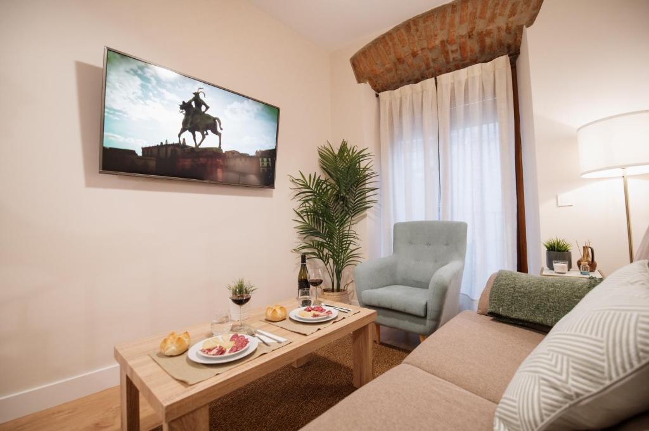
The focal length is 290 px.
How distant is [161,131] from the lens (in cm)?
209

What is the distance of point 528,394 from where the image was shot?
1.94 feet

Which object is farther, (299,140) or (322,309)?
(299,140)

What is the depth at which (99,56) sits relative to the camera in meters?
1.90

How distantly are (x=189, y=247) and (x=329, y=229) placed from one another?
1424 millimetres

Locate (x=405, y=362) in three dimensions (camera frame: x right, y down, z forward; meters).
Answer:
(0.33, 0.60, 1.18)

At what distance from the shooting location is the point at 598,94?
2.13 m

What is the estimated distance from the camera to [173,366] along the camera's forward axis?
1040 mm

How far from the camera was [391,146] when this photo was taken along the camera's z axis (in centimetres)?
343

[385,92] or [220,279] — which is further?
[385,92]

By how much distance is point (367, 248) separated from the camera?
3273mm

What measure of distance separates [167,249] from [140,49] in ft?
4.80

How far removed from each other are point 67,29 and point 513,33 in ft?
11.2

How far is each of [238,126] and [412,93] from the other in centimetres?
197

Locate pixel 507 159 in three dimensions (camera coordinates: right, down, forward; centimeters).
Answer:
(168, -52, 267)

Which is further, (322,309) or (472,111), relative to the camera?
(472,111)

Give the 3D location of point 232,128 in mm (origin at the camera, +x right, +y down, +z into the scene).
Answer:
(-798, -756, 2510)

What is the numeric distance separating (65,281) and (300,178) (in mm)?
2128

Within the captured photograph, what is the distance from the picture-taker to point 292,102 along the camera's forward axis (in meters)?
3.21

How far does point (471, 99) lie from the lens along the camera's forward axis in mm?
2912

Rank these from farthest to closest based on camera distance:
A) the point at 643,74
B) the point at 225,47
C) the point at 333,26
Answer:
the point at 333,26 > the point at 225,47 > the point at 643,74

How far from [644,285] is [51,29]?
2.90m

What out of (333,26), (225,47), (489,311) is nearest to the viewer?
(489,311)
